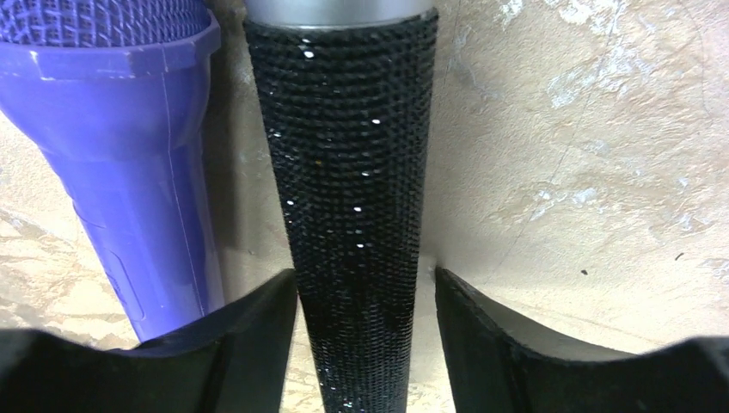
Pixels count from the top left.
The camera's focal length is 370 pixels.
[request] Are my fingertips within 0.2 metres of the purple microphone at column 130, row 155? Write null for anything that's not in the picture.
[reply] Yep.
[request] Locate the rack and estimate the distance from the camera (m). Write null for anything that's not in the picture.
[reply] null
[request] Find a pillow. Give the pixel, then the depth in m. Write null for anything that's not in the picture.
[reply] null
